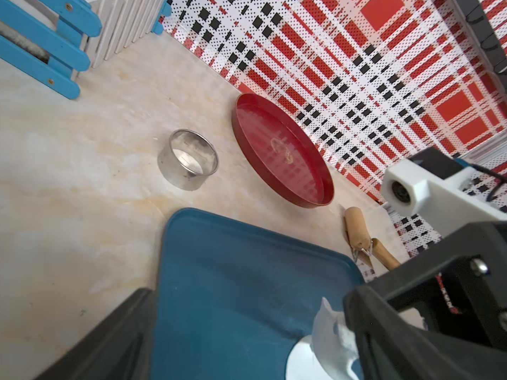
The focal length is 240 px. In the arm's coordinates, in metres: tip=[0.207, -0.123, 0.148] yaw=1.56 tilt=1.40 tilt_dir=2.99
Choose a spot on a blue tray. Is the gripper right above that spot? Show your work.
Blue tray: pixel (245, 280)
Going straight down, the gripper lands at: (124, 374)
Error right in the image ≈ 0.100 m
Error up in the image ≈ 0.091 m
Image right, in the arm's axes = (cos(yaw), sin(yaw)) = (cos(1.56), sin(1.56)) = (0.011, 1.000)
Image up, in the arm's axes = (-sin(yaw), cos(yaw)) = (-1.000, 0.011)
Move = error right × image right + error up × image up = 0.100 × (0.011, 1.000) + 0.091 × (-1.000, 0.011) = (-0.090, 0.101) m
Goal = tip + move = (0.207, -0.123) + (-0.090, 0.101) = (0.117, -0.022) m
Distance to move = √((-0.090)² + 0.101²) = 0.135 m
Lined up (within 0.02 m)? 0.135 ≥ 0.02, so no
